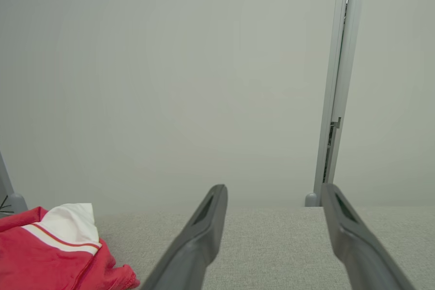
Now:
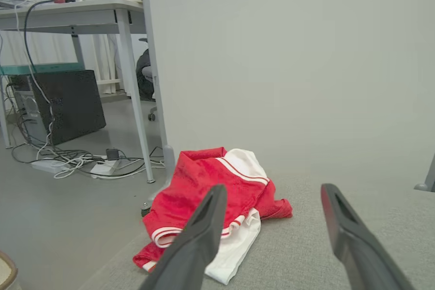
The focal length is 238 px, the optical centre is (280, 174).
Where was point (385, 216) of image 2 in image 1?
[254, 254]
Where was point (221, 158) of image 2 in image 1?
[34, 224]
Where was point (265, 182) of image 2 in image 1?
[93, 250]
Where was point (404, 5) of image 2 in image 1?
[265, 24]
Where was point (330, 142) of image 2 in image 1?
[217, 164]
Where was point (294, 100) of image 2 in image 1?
[169, 124]
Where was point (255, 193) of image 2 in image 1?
[75, 270]
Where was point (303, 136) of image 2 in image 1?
[187, 162]
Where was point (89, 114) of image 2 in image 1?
out of view
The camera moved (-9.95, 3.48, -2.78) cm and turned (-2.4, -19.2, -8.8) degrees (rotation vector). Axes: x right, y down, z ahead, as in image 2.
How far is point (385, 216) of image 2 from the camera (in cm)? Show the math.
Match in image 1: (254, 254)
Lens distortion: small
Without the rotation = (254, 254) rotated by (2.4, 19.2, 8.8) degrees = (323, 245)
Disparity in x = 323 - 385 = -62 px
Pixels from centre = 323 - 280 = 43 px
Depth = (focal length * move right - pixels from centre * move ahead) / disparity = (238 * (-9.95) - 43 * (-2.78)) / (-62) = (-2368.1 - (-119.54)) / (-62) = -2248.56 / (-62) = 36.3 cm
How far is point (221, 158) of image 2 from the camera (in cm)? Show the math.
Match in image 1: (34, 224)
Lens distortion: too large to triangulate
Depth by eye: about 37.7 cm
